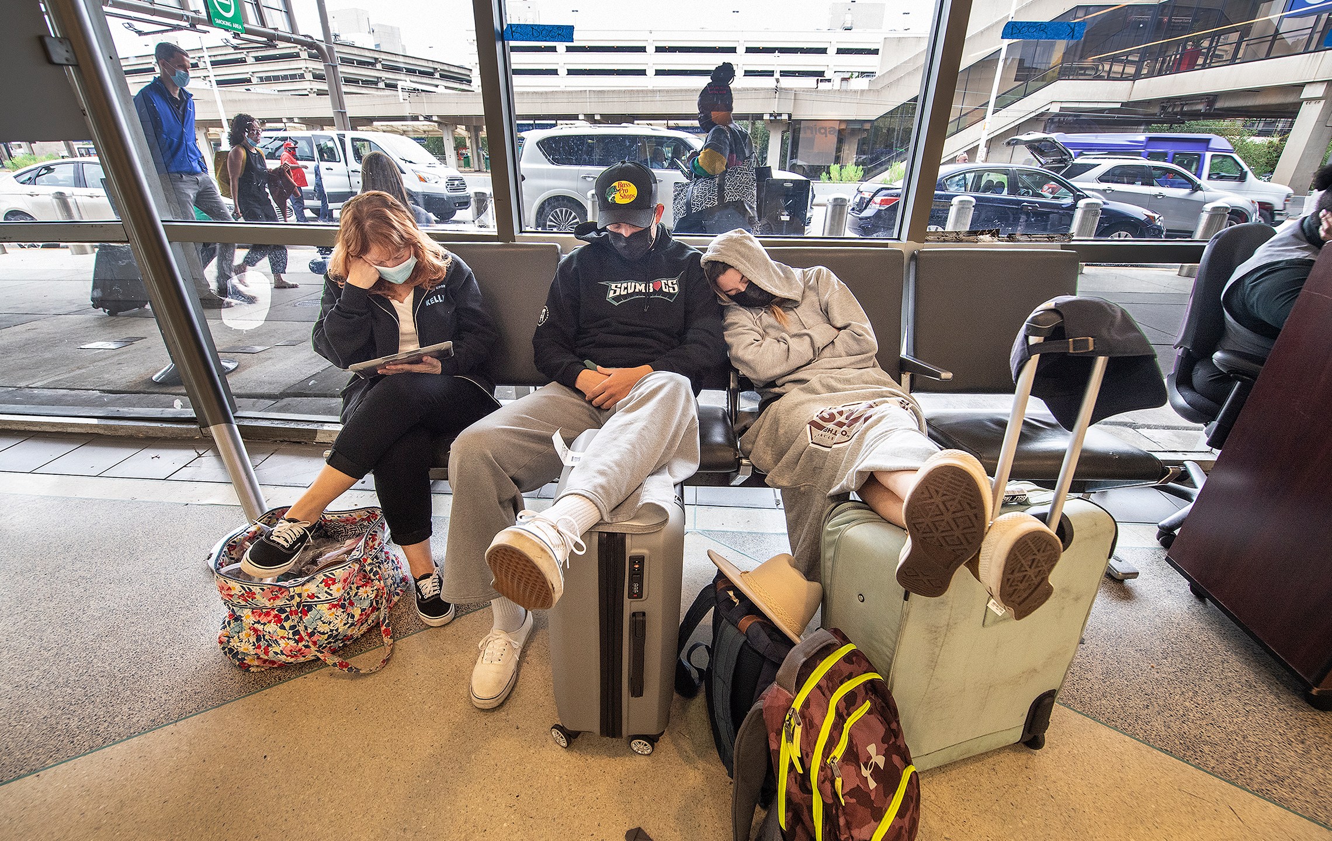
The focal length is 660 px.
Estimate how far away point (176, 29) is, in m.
2.33
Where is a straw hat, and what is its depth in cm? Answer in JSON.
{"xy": [777, 591], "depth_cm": 139.1}
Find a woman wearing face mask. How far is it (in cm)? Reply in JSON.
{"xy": [393, 397], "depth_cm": 170.3}
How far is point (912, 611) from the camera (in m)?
1.23
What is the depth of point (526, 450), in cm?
164.5
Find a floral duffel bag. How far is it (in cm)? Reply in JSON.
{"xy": [309, 594], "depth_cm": 159.7}
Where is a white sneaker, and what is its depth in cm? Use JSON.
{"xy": [943, 521], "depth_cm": 110.5}
